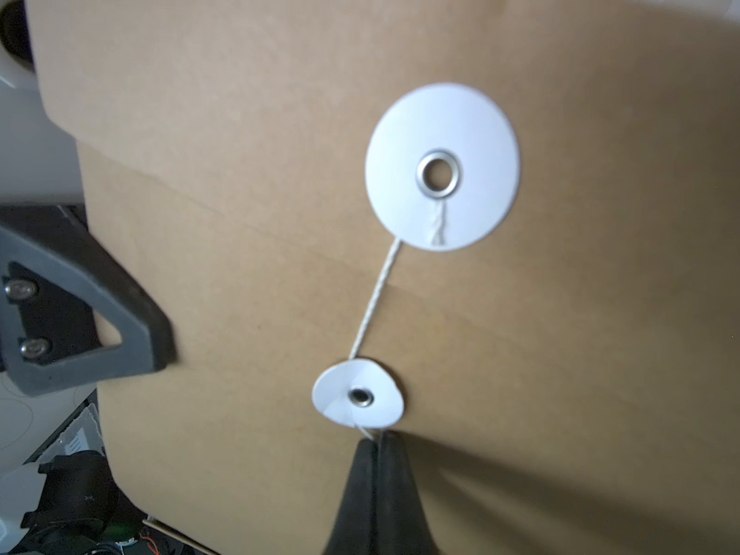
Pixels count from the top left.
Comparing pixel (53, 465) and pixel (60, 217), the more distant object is pixel (53, 465).
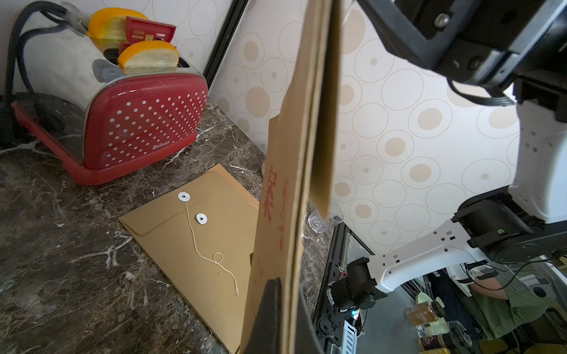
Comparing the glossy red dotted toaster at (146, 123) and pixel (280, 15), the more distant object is pixel (280, 15).
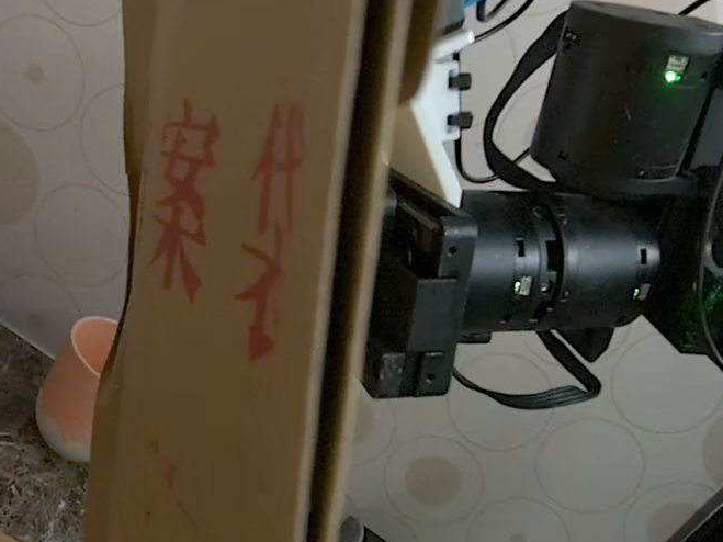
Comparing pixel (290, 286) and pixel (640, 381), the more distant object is pixel (640, 381).
